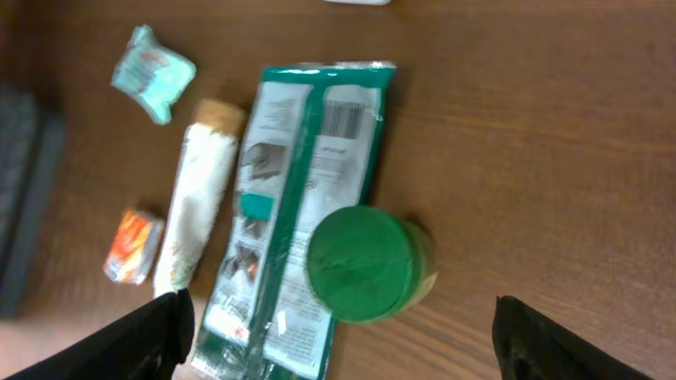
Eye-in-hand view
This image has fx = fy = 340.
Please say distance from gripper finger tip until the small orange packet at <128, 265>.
0.357 meters

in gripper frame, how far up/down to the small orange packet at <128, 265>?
down by 0.158 meters

